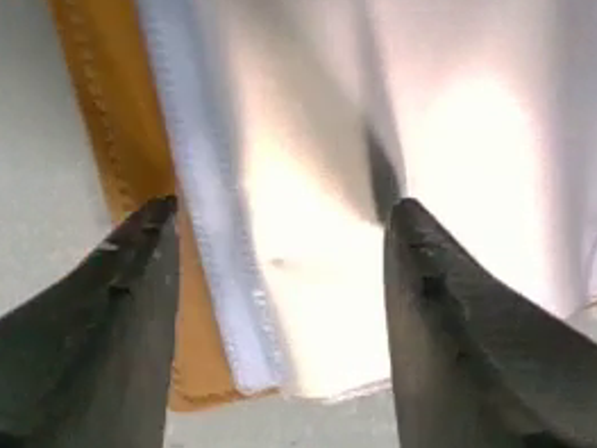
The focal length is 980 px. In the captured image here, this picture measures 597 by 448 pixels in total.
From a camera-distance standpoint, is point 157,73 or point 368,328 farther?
point 368,328

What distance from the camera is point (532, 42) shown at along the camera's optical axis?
14.4 cm

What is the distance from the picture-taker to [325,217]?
0.16m

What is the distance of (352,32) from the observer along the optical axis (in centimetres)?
13.6

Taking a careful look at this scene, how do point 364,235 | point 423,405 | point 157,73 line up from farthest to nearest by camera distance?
point 364,235, point 157,73, point 423,405

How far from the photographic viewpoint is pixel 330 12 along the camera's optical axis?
0.13 m

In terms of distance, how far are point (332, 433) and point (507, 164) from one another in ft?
0.23

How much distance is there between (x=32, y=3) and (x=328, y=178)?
51 millimetres

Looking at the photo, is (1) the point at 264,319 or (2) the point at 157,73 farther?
(1) the point at 264,319

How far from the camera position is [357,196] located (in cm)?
15.5

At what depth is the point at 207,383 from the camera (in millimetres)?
183

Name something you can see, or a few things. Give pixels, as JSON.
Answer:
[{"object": "clear sleeves", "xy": [414, 60]}]

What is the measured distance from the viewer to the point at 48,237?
15.8 cm

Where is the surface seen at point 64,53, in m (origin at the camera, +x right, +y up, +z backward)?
(-0.033, 0.024, -0.138)

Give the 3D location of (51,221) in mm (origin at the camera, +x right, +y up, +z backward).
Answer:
(-39, 1, -156)

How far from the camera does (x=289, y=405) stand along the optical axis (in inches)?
7.58

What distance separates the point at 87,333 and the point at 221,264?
0.07 m

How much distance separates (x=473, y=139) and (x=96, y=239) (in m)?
0.06
